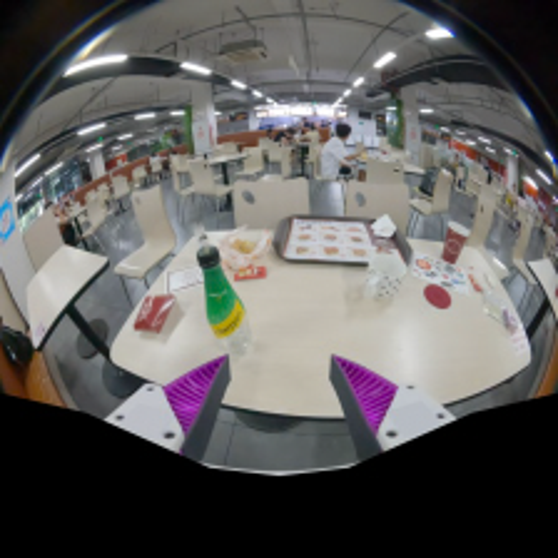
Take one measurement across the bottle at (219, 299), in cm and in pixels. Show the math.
Real span ≈ 4.7 cm
Edges: (206, 305), (236, 292)
Apparent span = √((236 − 206)² + (305 − 292)²) = 33 px
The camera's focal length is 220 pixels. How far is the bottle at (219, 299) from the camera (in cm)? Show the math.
Depth = focal length × real span / apparent span = 220 × 4.7 / 33 = 31.3 cm
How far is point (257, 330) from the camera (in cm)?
42.8
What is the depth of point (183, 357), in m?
0.377
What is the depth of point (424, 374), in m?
0.306
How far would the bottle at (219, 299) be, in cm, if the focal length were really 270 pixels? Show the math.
Depth = focal length × real span / apparent span = 270 × 4.7 / 33 = 38.5 cm
